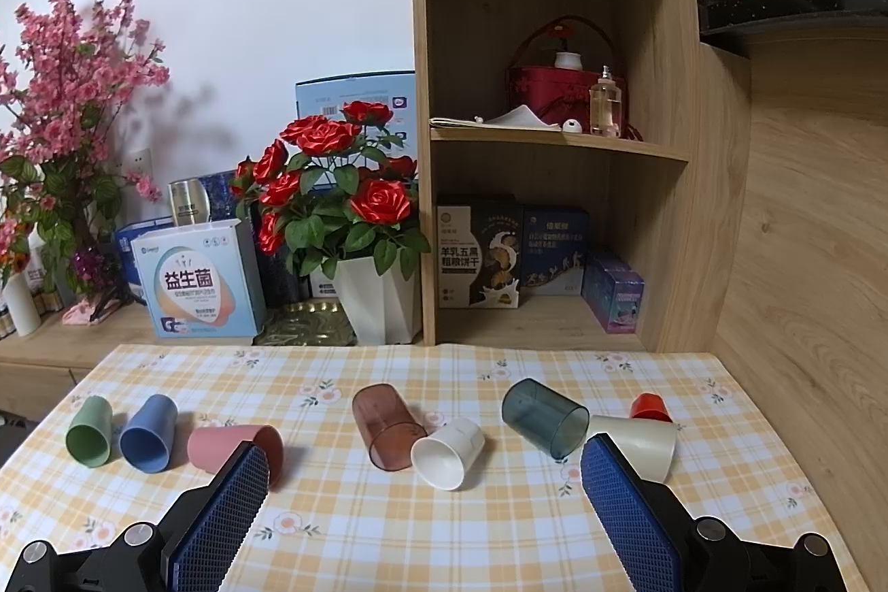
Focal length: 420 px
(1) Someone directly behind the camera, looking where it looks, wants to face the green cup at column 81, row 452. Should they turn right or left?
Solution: left
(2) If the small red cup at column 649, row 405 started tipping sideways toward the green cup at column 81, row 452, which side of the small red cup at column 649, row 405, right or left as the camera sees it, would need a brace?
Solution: left
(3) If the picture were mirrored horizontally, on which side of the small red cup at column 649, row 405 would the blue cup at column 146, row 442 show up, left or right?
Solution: right
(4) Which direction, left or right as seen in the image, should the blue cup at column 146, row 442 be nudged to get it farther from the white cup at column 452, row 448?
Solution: left
